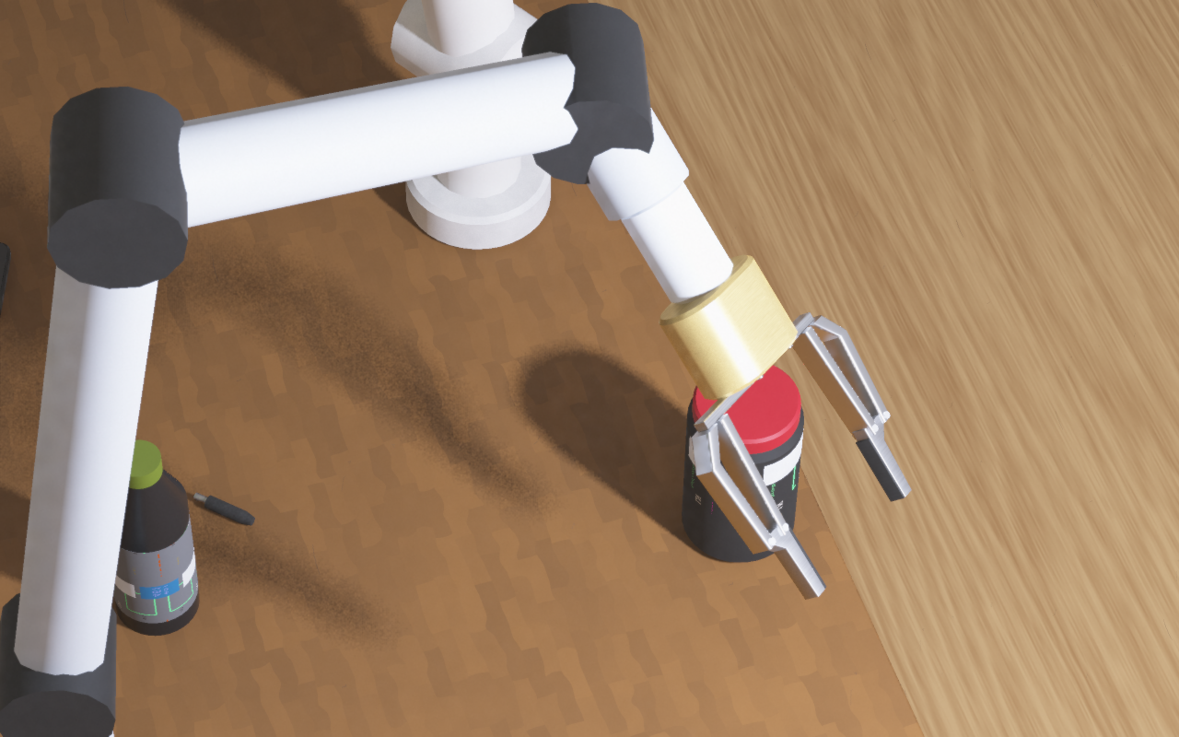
point-to-point distance the spot at 410,460–the bottle seen at 156,550:
0.8 feet
point-to-point distance the plug seen at 225,508–the spot at 792,473:
1.3 feet
point-to-point distance the spot at 97,517–the spot at 732,545:
1.8 feet
point-to-point distance the spot at 57,541–the spot at 513,258:
2.2 feet
farther target (the spot at 410,460, the spot at 97,517):
the spot at 410,460
the bottle seen at 156,550 distance to camera:
7.8 feet
the spot at 57,541 distance from lens:
6.8 feet
depth to the plug seen at 225,508:
8.2 feet
